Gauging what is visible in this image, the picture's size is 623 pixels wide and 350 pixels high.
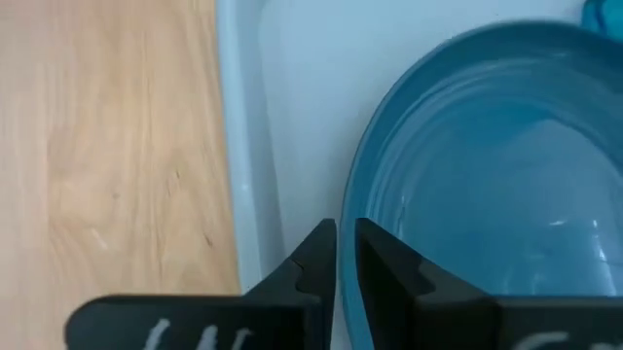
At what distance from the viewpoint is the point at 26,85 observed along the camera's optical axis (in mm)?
148

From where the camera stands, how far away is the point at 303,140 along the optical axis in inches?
6.58

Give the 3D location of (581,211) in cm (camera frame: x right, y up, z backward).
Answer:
(15.3, -2.0, -17.7)

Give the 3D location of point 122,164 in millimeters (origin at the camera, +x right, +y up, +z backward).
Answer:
(-92, 5, -150)

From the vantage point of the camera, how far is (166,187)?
15.2 cm

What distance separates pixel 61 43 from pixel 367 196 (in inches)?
6.69

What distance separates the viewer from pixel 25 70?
0.149 meters

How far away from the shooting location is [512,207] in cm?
17.2

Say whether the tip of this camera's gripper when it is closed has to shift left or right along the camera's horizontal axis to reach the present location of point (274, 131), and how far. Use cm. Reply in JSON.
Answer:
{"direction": "left", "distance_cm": 3.1}

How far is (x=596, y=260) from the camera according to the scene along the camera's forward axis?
172 millimetres

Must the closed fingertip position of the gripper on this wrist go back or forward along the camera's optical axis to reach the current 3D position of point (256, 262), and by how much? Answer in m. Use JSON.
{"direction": "forward", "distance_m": 0.025}

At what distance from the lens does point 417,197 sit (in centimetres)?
16.4

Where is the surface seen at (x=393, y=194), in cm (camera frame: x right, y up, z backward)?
(4.2, -1.0, -16.1)

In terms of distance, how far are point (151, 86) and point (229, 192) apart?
0.223ft

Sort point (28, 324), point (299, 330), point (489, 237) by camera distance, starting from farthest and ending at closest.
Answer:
point (489, 237)
point (28, 324)
point (299, 330)

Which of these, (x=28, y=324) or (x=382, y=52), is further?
(x=382, y=52)

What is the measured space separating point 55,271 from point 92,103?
0.080 metres

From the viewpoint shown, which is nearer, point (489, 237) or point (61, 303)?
point (61, 303)

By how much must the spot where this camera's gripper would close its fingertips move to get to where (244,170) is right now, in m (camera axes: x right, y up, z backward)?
(-0.040, 0.021, -0.029)

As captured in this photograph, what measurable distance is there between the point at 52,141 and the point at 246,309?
0.537 ft

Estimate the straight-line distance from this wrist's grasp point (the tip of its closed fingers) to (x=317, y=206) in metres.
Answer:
0.054

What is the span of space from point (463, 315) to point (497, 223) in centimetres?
15.1

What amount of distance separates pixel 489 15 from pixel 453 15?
0.027 metres

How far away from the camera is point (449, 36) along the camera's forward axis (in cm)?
19.7

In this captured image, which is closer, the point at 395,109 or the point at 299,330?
the point at 299,330

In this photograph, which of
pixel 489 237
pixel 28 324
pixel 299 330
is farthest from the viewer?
pixel 489 237

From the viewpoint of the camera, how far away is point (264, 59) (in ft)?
0.552
